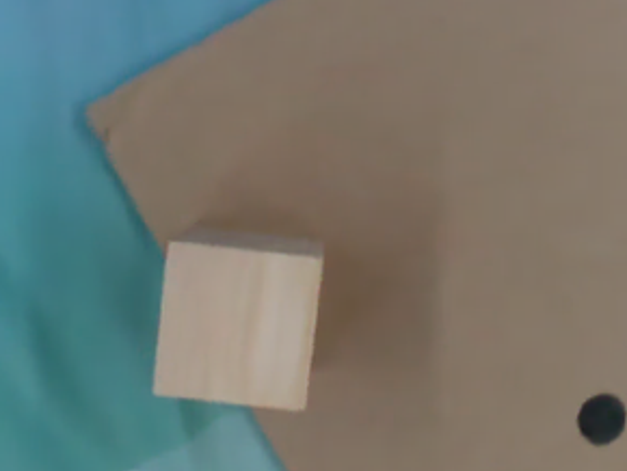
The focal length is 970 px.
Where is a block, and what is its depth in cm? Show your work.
Location: (243, 279)
Edge pixels: (160, 309), (315, 327)
Apparent span = sqrt((315 - 160)^2 + (327 - 309)^2) = 156 px
Physical span: about 5.8 cm
Depth = focal length * physical span / apparent span = 970 * 5.8 / 156 = 36.1 cm
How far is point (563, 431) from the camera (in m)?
0.425
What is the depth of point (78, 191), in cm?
42.5
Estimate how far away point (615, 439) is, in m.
0.425
